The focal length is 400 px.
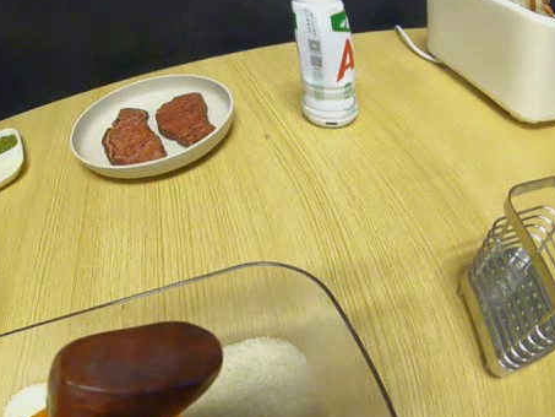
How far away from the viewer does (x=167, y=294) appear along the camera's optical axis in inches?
11.07

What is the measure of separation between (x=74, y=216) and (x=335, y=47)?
32.4cm

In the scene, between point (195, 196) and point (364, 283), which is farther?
point (195, 196)

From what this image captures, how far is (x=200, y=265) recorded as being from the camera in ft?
1.001

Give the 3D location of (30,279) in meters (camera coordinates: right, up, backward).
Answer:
(-0.221, -0.075, -0.299)

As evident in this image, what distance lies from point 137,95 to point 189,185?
20.4 cm

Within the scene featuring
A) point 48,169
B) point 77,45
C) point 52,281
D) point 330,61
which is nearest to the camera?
point 52,281

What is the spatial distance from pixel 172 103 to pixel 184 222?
8.10 inches

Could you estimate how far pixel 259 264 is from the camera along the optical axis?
302 mm

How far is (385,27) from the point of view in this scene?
0.671 meters

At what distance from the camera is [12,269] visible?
0.308m

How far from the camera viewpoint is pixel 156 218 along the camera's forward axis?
0.346 metres

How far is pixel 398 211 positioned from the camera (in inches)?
13.11

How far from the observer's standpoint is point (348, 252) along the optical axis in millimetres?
307

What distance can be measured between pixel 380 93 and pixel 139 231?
0.345 m

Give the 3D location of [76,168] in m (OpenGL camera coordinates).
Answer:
(-0.232, 0.056, -0.413)

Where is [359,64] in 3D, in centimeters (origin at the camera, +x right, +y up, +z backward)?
(13.7, 22.2, -52.6)

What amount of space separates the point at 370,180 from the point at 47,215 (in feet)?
1.087

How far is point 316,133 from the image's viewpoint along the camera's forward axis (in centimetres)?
42.0

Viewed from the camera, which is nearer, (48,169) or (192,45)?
(48,169)

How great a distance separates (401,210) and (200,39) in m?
0.492

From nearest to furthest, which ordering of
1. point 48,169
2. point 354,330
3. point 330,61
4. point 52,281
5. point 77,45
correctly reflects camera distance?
point 354,330 → point 52,281 → point 330,61 → point 48,169 → point 77,45
